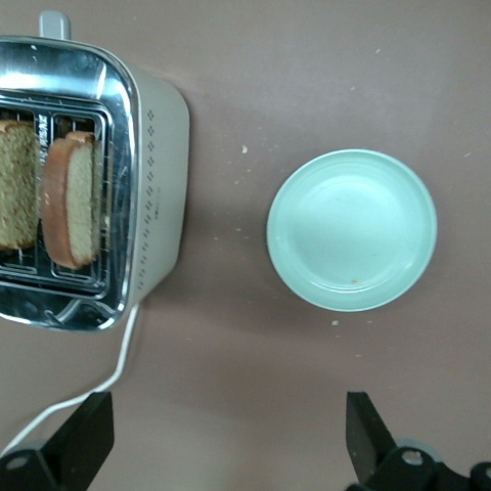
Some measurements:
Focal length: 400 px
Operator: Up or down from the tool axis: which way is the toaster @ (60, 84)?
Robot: up
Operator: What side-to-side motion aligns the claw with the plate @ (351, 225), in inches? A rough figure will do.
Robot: 5 right
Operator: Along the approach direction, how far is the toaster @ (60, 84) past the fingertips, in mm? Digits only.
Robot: 159
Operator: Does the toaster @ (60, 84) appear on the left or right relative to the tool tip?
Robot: left
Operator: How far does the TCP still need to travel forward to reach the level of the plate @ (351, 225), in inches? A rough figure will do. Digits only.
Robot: 13
